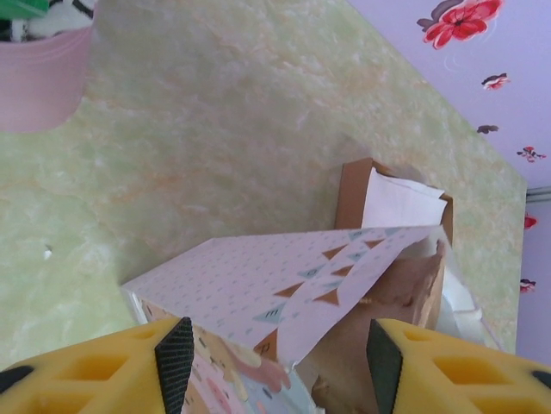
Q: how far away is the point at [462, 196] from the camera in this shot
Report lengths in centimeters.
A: 70.2 cm from the camera.
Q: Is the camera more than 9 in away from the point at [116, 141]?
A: Yes.
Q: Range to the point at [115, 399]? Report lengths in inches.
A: Looks like 2.1 in.
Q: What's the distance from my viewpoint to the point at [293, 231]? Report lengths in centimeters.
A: 45.6 cm from the camera.
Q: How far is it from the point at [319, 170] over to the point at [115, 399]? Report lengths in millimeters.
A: Somewhere around 456 mm.
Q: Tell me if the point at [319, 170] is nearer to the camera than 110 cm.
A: Yes.
